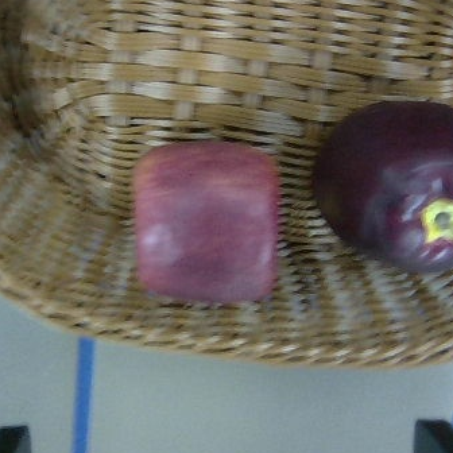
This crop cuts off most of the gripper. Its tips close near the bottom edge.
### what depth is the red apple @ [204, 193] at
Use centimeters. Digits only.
26.4

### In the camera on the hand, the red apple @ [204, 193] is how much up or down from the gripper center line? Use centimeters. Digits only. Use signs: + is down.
-5.4

